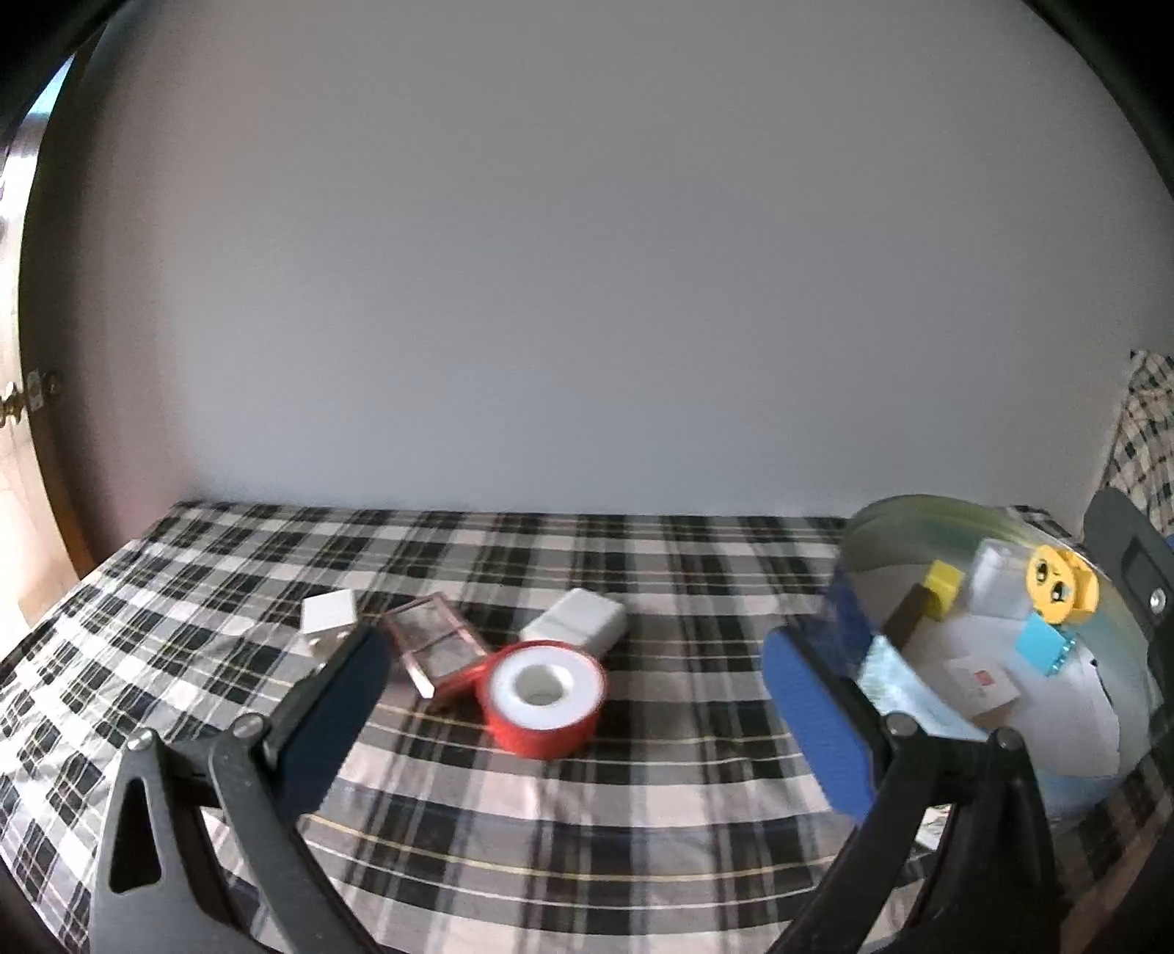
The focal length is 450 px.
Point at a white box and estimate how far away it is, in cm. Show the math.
Pixel: (588, 621)
Endpoints: (544, 612), (624, 631)
Size in the image = sqrt((624 - 544)^2 + (631 - 612)^2) = 82 px
Real size ≈ 4.3 cm
Distance from the camera = focal length * real size / size in the image = 450 * 4.3 / 82 = 23.6 cm
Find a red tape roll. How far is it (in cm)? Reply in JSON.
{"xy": [569, 671], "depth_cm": 19.3}
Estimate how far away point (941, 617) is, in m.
0.217
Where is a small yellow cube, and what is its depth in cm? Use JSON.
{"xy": [943, 581], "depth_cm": 21.6}
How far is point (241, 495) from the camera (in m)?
0.397
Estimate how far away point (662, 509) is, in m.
0.383
